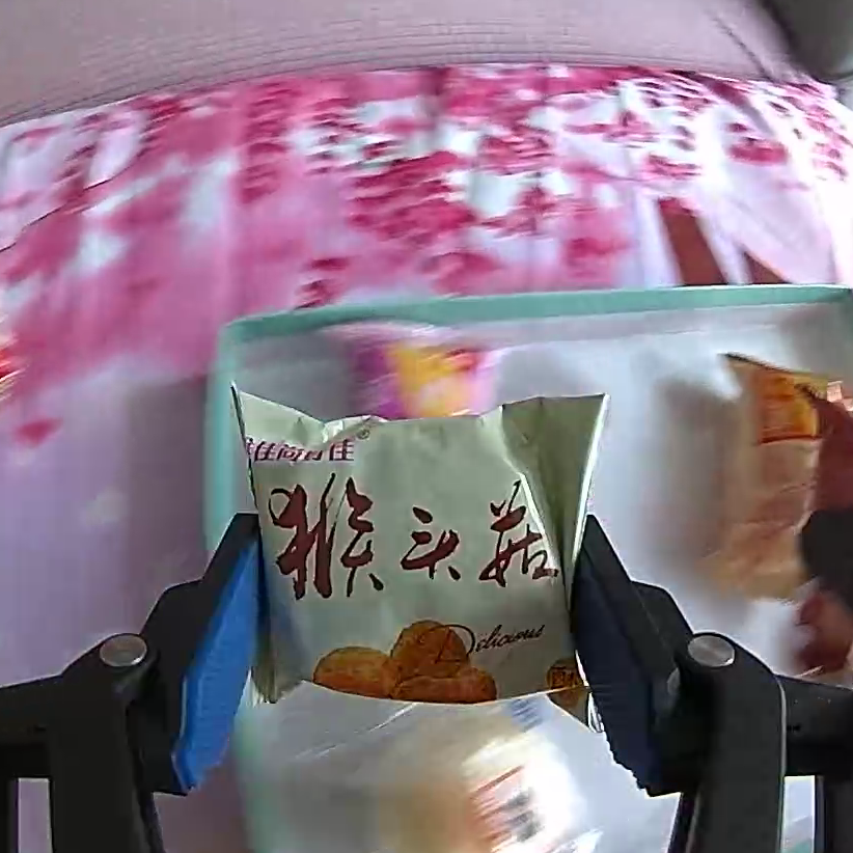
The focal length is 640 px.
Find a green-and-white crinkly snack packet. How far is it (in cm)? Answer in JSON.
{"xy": [420, 545], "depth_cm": 10.6}
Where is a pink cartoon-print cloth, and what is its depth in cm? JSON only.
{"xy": [132, 226], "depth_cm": 26.2}
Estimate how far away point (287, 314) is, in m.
0.22
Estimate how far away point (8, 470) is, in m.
0.21
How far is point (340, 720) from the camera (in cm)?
18.4
